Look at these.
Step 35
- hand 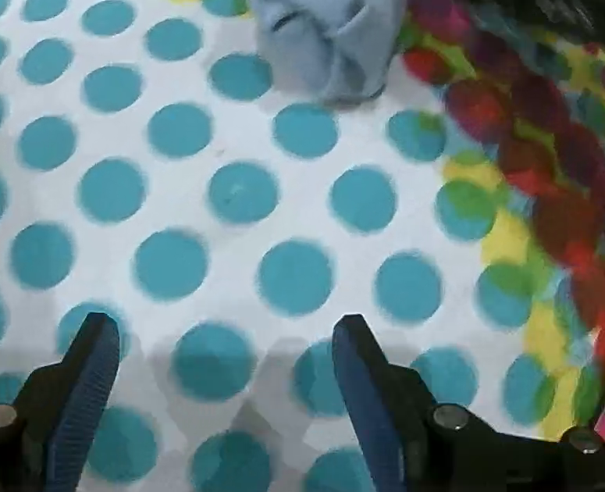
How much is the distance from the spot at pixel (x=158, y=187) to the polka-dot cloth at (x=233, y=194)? approximately 2.6 centimeters
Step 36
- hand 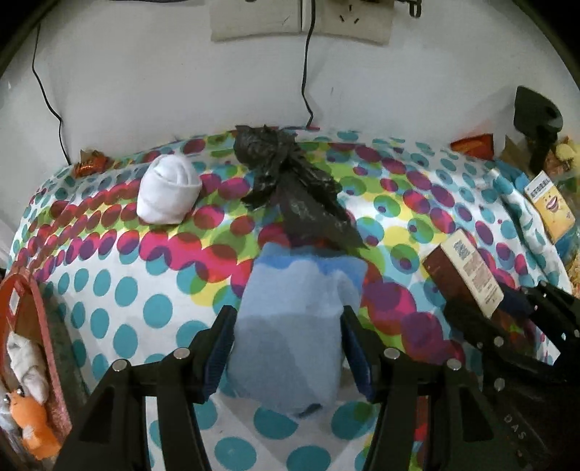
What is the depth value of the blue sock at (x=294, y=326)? approximately 9.8 centimeters
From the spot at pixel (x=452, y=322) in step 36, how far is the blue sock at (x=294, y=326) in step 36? approximately 10.6 centimeters
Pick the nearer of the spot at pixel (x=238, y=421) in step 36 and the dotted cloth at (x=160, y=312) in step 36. the spot at pixel (x=238, y=421) in step 36
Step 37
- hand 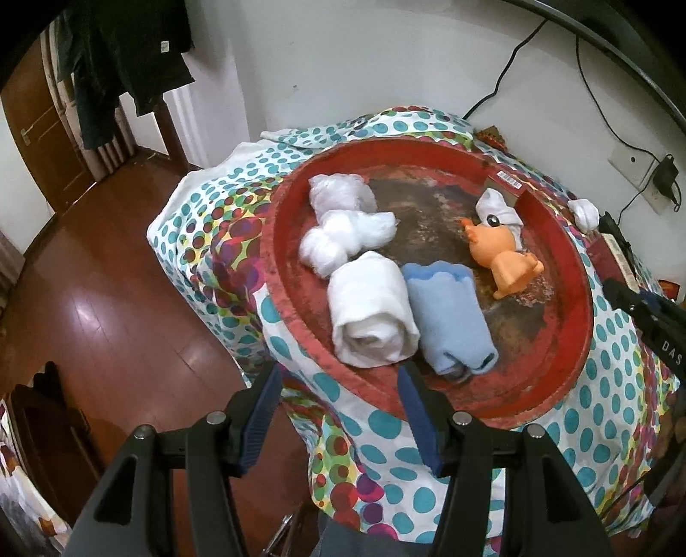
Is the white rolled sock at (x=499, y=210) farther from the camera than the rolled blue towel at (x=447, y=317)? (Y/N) Y
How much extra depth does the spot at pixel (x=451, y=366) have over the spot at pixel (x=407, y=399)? approximately 3.9 centimeters
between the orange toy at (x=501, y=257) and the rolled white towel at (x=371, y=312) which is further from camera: the orange toy
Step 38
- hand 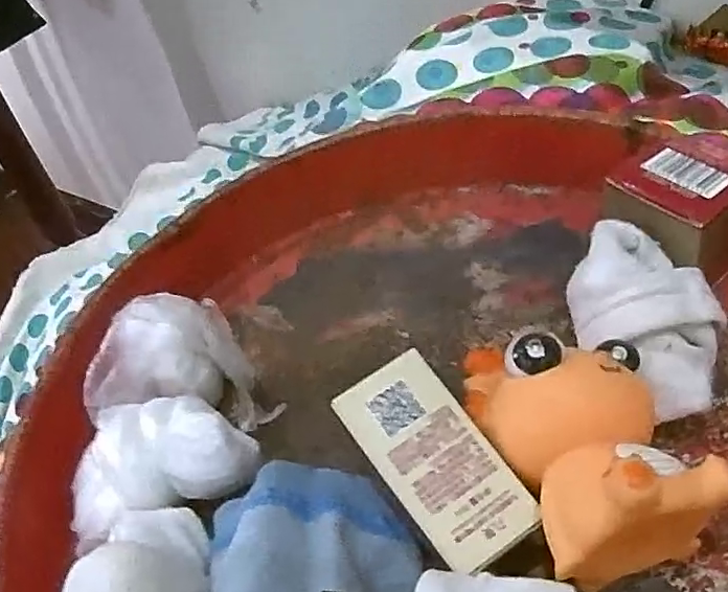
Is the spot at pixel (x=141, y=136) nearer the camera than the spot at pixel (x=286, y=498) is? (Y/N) N
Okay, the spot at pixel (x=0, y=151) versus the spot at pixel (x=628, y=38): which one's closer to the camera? the spot at pixel (x=628, y=38)
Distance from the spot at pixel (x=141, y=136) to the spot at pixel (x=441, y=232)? approximately 97.4 centimeters
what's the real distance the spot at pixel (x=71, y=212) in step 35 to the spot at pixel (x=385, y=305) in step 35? approximately 10.8 centimeters
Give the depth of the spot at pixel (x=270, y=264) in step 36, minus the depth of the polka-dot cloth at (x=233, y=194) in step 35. -3.4 centimeters
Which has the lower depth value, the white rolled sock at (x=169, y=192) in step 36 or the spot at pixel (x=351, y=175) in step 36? the white rolled sock at (x=169, y=192) in step 36
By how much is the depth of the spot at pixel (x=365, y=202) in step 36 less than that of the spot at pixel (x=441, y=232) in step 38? 11.7 centimeters
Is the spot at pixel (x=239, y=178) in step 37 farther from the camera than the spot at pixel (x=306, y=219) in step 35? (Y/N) Y
